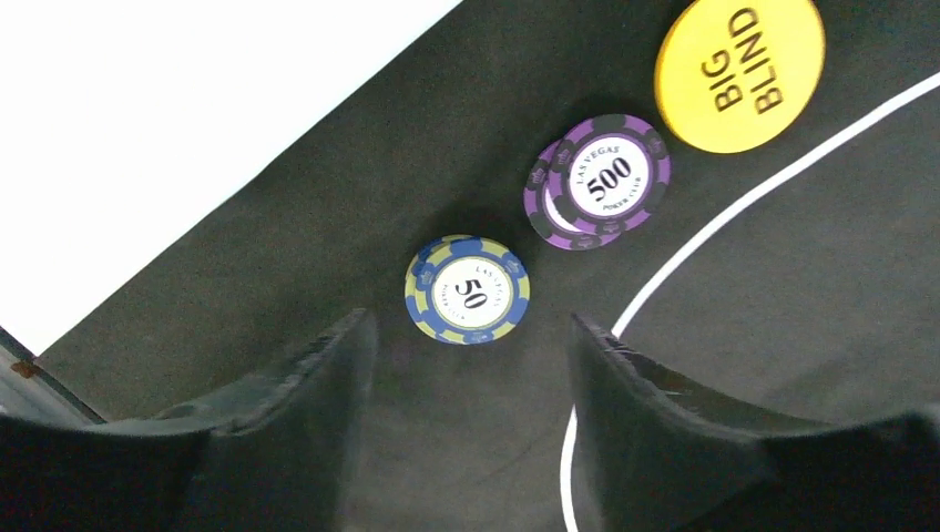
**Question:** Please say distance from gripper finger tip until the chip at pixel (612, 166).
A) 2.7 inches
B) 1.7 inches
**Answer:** A) 2.7 inches

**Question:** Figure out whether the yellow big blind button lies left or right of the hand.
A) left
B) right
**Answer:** B) right

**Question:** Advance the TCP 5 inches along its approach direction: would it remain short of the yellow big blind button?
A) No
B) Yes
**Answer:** A) No

